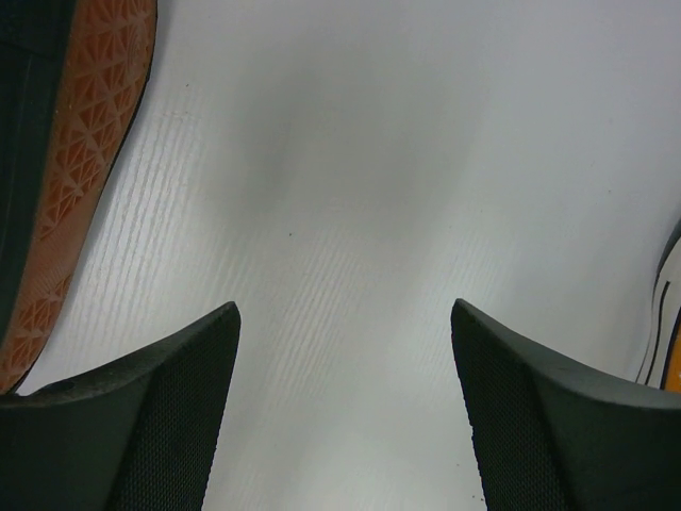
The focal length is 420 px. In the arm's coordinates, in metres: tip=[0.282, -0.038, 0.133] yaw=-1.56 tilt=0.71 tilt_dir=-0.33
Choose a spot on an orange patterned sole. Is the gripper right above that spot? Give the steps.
Orange patterned sole: pixel (110, 48)
Going straight down, the gripper lands at: (289, 246)
Gap right in the picture ≈ -0.078 m
Gap up in the picture ≈ 0.096 m
Picture right, in the arm's axes = (cos(yaw), sin(yaw)) = (cos(-1.56), sin(-1.56)) = (0.011, -1.000)
Picture up, in the arm's axes = (-sin(yaw), cos(yaw)) = (1.000, 0.011)
Move = gap right · picture right + gap up · picture up = -0.078 · (0.011, -1.000) + 0.096 · (1.000, 0.011) = (0.095, 0.079) m
Goal = tip + move = (0.282, -0.038) + (0.095, 0.079) = (0.377, 0.041) m
Length of the move = √(0.095² + 0.079²) = 0.124 m
Lined up (within 0.02 m)? 0.124 ≥ 0.02, so no
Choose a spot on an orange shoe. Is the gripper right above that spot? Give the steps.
Orange shoe: pixel (75, 55)
Going straight down, the gripper lands at: (289, 246)
Gap right in the picture ≈ -0.085 m
Gap up in the picture ≈ 0.088 m
Picture right, in the arm's axes = (cos(yaw), sin(yaw)) = (cos(-1.56), sin(-1.56)) = (0.011, -1.000)
Picture up, in the arm's axes = (-sin(yaw), cos(yaw)) = (1.000, 0.011)
Move = gap right · picture right + gap up · picture up = -0.085 · (0.011, -1.000) + 0.088 · (1.000, 0.011) = (0.087, 0.086) m
Goal = tip + move = (0.282, -0.038) + (0.087, 0.086) = (0.369, 0.048) m
Length of the move = √(0.087² + 0.086²) = 0.122 m
Lined up (within 0.02 m)? 0.122 ≥ 0.02, so no
